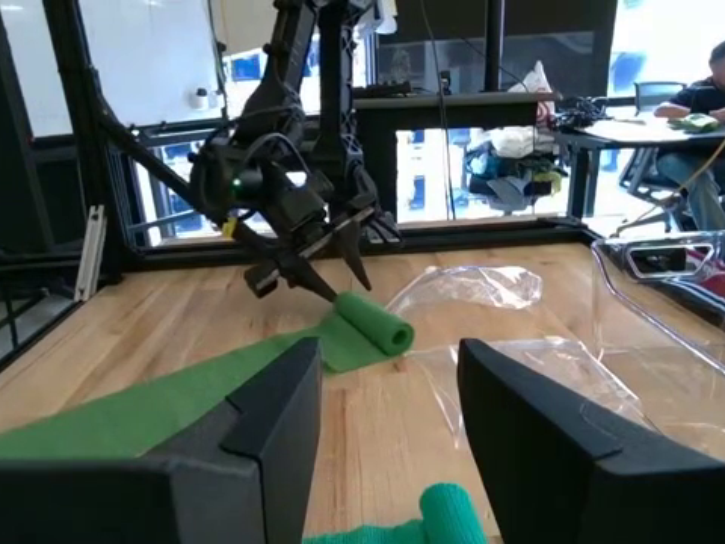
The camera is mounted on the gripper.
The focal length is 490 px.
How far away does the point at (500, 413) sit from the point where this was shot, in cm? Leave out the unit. 8.3
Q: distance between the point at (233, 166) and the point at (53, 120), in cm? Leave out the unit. 251.0
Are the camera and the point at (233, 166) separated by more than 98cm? No.
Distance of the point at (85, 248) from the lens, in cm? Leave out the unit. 68.5
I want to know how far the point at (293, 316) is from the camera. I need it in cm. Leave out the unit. 57.0
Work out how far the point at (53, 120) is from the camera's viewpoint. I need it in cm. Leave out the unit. 244.5
